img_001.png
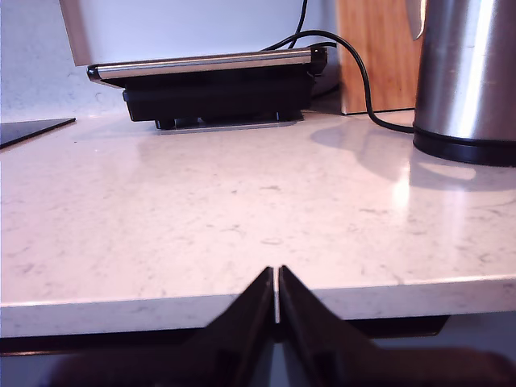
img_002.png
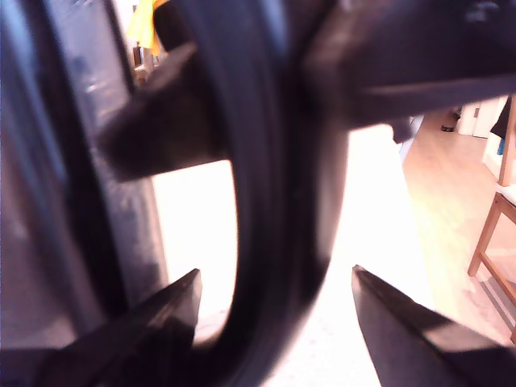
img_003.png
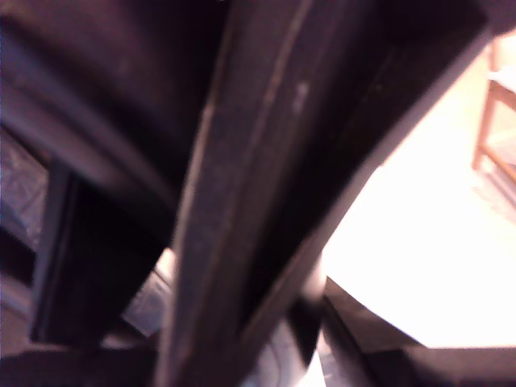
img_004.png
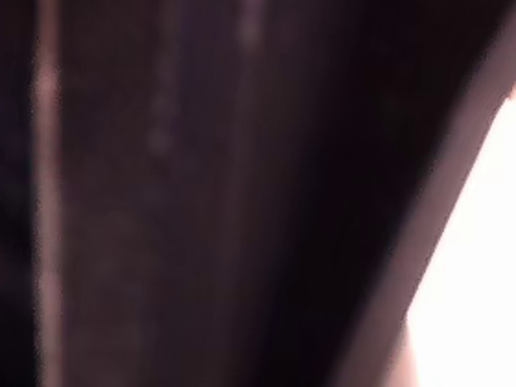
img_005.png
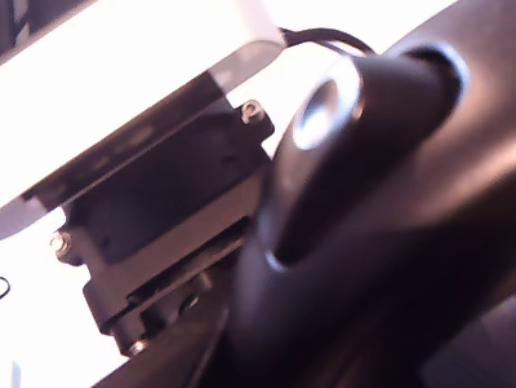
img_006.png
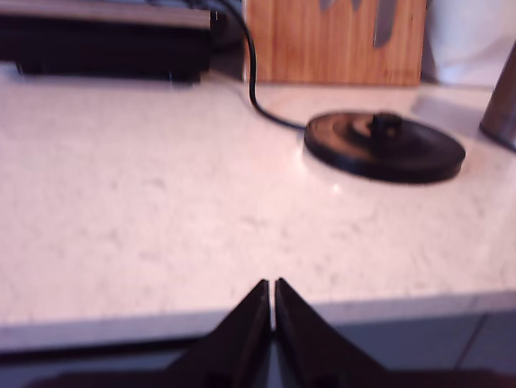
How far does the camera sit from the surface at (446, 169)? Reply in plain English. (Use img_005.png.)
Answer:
The range from the camera to the surface at (446, 169) is 65 millimetres.
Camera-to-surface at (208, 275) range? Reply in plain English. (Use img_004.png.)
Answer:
The surface at (208, 275) is at a depth of 63 millimetres.
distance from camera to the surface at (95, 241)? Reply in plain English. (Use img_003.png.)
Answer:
The scene depth at the surface at (95, 241) is 73 millimetres.
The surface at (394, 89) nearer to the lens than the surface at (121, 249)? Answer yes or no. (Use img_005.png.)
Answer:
Yes.
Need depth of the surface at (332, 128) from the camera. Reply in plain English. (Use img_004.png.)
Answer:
The image puts the surface at (332, 128) at a depth of 68 millimetres.
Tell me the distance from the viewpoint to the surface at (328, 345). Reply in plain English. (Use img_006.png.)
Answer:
In camera coordinates, the surface at (328, 345) has a depth of 87 millimetres.
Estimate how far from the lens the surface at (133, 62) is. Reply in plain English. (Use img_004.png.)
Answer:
The estimated depth of the surface at (133, 62) from the camera is 61 millimetres.
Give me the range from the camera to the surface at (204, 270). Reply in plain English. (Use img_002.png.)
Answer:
The camera is separated from the surface at (204, 270) by 283 millimetres.
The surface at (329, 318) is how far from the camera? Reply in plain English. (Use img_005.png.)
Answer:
The scene depth at the surface at (329, 318) is 79 millimetres.
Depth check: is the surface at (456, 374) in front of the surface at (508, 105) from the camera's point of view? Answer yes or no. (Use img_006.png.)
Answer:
Yes.
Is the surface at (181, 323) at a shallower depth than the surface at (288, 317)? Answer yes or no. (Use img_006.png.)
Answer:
No.
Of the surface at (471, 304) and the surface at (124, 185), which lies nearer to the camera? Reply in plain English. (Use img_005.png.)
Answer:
Checking the surface at (471, 304) against the surface at (124, 185), the one with less depth is the surface at (471, 304).
